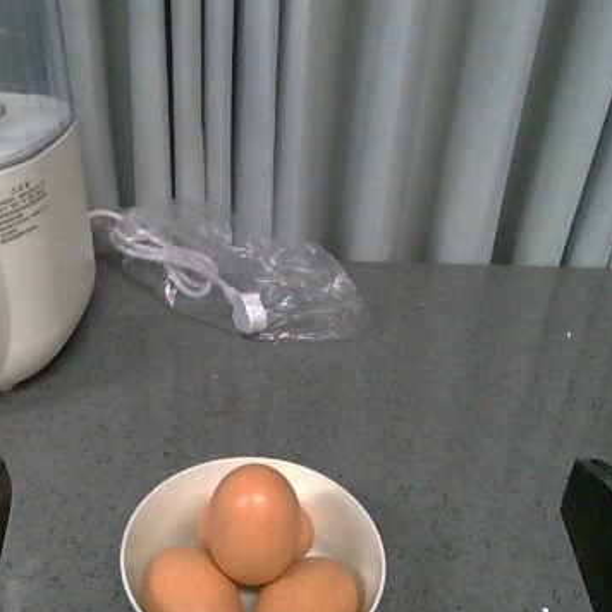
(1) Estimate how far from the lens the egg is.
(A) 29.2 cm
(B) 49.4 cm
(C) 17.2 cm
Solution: A
